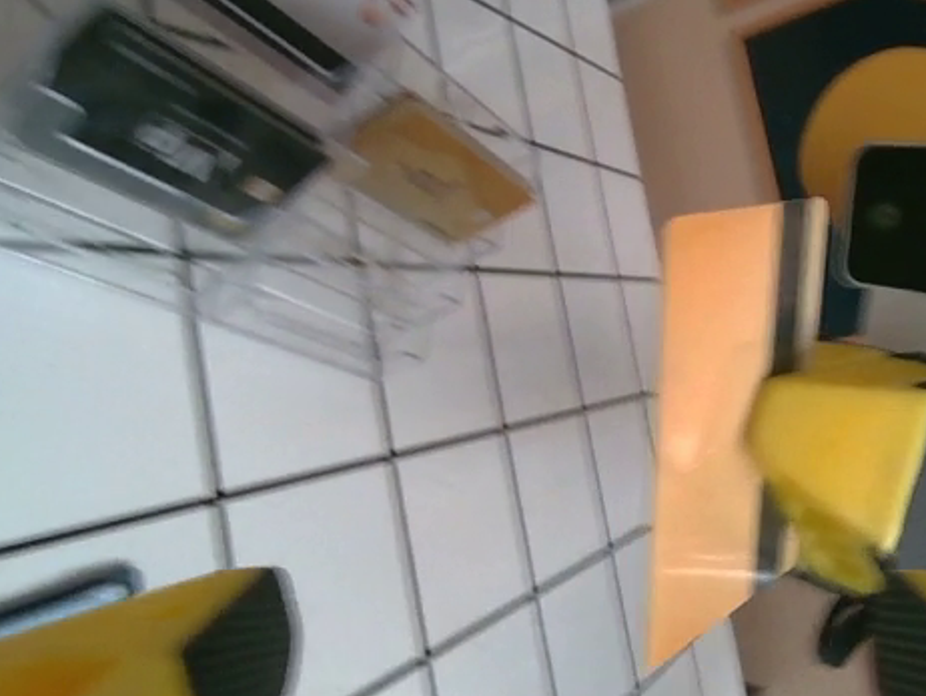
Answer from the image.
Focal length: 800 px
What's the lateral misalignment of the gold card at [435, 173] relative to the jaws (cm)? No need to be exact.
6 centimeters left
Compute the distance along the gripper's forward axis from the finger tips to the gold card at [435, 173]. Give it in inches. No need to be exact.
11 inches
